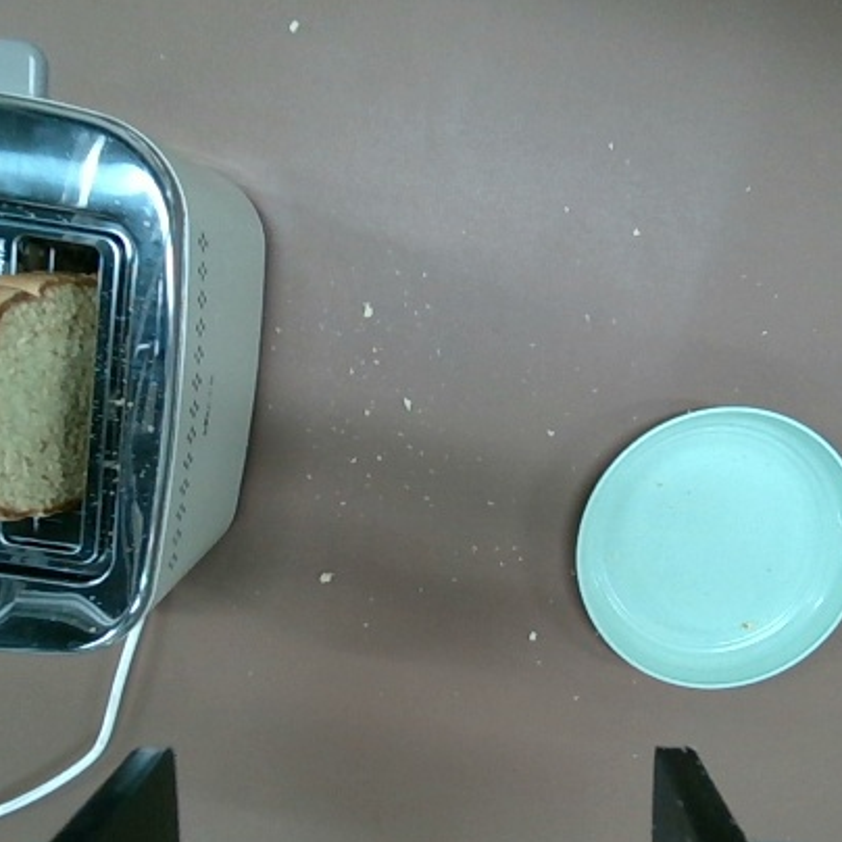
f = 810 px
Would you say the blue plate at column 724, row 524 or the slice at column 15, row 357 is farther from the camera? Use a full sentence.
Checking the blue plate at column 724, row 524 against the slice at column 15, row 357, the farther from the camera turns out to be the blue plate.

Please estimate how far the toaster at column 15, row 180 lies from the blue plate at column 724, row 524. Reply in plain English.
Straight-line distance, the toaster at column 15, row 180 to the blue plate at column 724, row 524: 45.9 centimetres.

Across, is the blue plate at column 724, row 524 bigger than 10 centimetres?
yes

